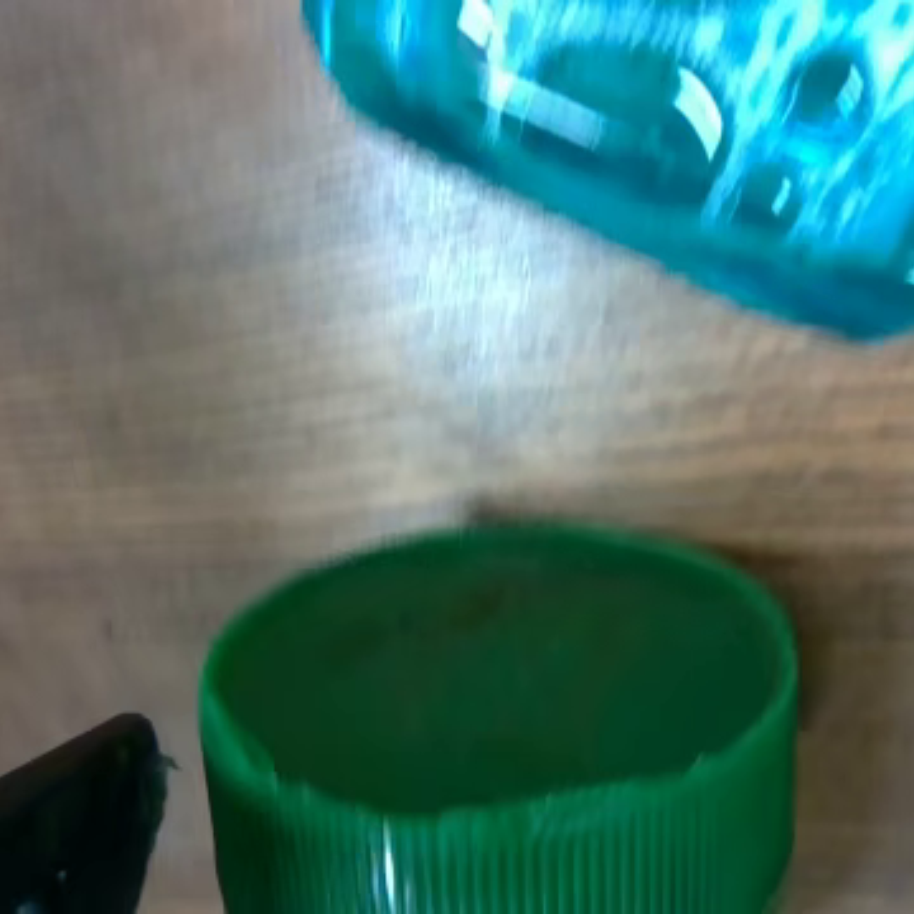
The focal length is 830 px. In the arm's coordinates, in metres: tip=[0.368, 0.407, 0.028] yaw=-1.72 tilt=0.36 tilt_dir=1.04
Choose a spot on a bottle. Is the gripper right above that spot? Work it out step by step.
Bottle: pixel (821, 148)
Spot straight below the gripper: (629, 616)
Gap right in the picture ≈ 0.024 m
Gap up in the picture ≈ 0.065 m
Picture right, in the arm's axes = (cos(yaw), sin(yaw)) = (cos(-1.72), sin(-1.72)) = (-0.149, -0.989)
Picture up, in the arm's axes = (-sin(yaw), cos(yaw)) = (0.989, -0.149)
Move = gap right × picture right + gap up × picture up = 0.024 × (-0.149, -0.989) + 0.065 × (0.989, -0.149) = (0.061, -0.033) m
Target = tip + move = (0.368, 0.407) + (0.061, -0.033) = (0.429, 0.374) m
Distance to move = √(0.061² + (-0.033)²) = 0.069 m
Lined up (within 0.02 m)? 0.069 ≥ 0.02, so no
